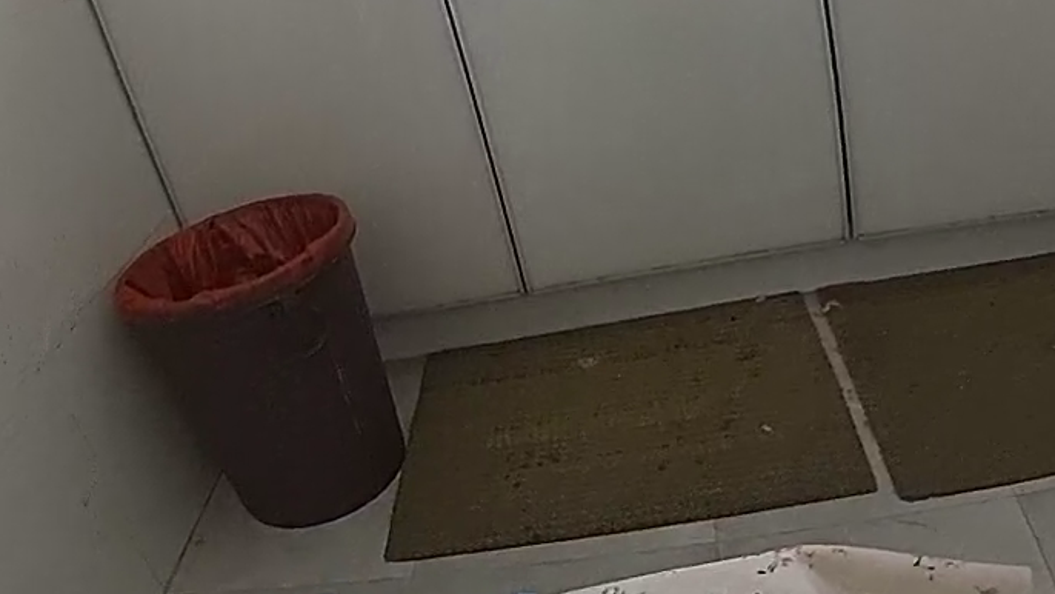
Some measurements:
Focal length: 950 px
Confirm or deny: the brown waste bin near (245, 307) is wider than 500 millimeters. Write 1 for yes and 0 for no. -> 0
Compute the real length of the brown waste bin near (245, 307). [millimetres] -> 366 millimeters
